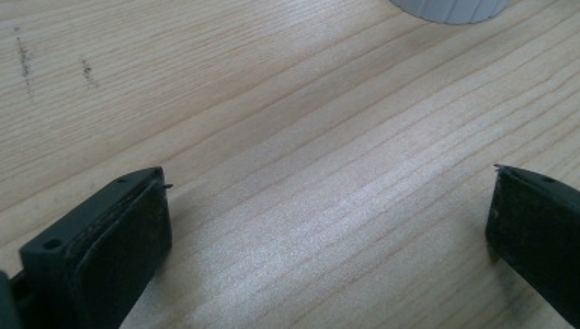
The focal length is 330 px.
> How far does the point at (404, 178) lie from the point of view of this shot? Roughly is fine.
10 cm.
> Estimate the distance from the camera to the point at (274, 215). Roughly is fine.
10 cm.
> Using depth, how far is the point at (404, 178) from the point at (355, 97)? Roughly is fine.
3 cm.
> What's the length of the vector from the point at (95, 242) to the point at (281, 0)? Roughly is fine.
12 cm.
